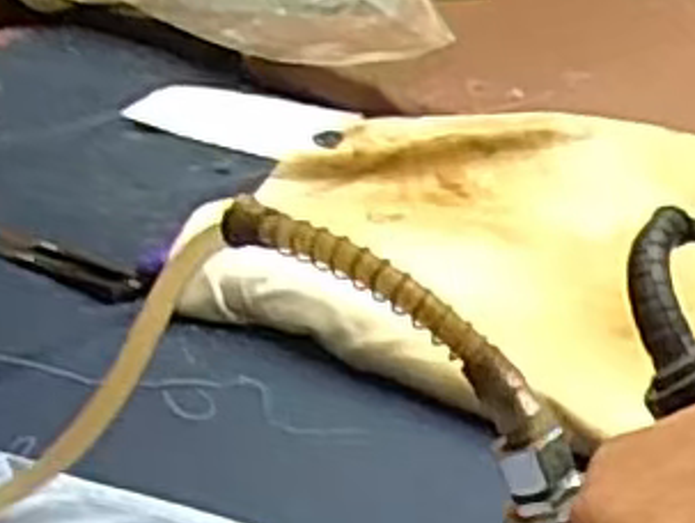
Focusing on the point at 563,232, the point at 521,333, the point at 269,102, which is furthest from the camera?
the point at 269,102

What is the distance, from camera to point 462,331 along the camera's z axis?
360 millimetres

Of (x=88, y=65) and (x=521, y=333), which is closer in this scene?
(x=521, y=333)

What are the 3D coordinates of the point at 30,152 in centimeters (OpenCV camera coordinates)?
(-17.1, -5.9, 77.2)

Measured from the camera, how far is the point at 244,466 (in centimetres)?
52.5

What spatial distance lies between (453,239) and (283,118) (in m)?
0.209

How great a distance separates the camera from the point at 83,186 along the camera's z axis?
74.7 centimetres

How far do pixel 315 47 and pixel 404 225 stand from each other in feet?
0.682

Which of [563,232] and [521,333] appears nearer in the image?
[521,333]

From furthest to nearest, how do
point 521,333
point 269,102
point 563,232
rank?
point 269,102 → point 563,232 → point 521,333

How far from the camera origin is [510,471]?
360 millimetres

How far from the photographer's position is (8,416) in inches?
21.67

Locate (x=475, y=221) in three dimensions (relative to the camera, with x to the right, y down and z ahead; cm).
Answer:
(6.5, -2.0, 68.4)

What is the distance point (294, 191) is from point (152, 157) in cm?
11.2

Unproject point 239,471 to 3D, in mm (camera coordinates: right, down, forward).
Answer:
(-41, 80, 522)

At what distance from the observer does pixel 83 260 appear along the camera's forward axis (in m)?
0.656

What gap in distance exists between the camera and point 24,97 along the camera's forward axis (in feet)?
2.734

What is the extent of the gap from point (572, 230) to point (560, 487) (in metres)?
0.327

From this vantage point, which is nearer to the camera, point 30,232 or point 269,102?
point 30,232

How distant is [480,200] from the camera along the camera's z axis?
2.310 feet

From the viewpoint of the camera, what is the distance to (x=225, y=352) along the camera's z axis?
603 millimetres

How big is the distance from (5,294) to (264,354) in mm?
130

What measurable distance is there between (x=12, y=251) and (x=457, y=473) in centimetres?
26.0
